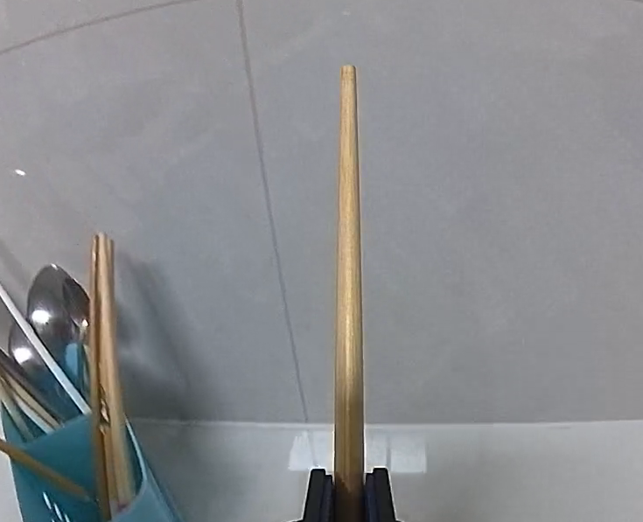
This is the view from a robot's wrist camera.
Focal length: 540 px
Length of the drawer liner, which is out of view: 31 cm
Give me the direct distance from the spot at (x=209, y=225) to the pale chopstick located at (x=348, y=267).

22.1 cm

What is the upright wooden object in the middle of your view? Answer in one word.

Chopstick

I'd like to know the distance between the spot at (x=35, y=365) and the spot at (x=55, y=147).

15.6 cm

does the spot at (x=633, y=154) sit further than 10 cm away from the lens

Yes

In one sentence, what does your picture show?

It shows a wooden chopstick held upright in a black gripper, with a holder full of utensils on the left and a grey wall behind.

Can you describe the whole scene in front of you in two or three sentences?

A single wooden chopstick stands upright between the black jaws of my gripper, in front of a grey tiled wall. To the left, a blue-green holder contains metal spoons, more chopsticks and other thin utensils. A pale, shiny surface runs along the bottom of the view.

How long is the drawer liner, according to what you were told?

The drawer liner is 31 cm long.

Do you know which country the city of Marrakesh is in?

Morocco

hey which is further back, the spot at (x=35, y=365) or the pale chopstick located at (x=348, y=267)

The spot at (x=35, y=365)

